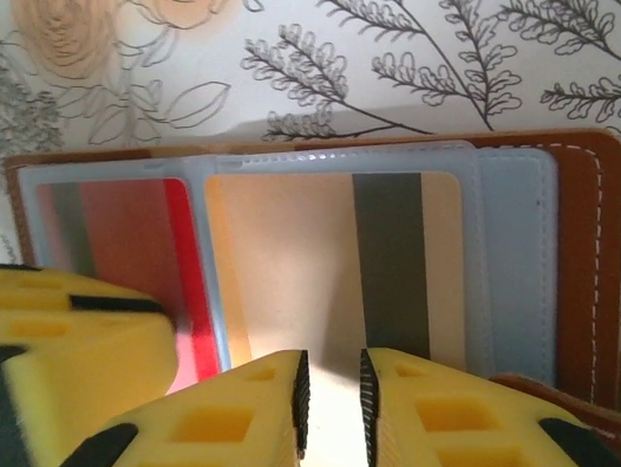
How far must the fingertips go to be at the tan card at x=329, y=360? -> The fingertips are 0.5 centimeters from the tan card at x=329, y=360.
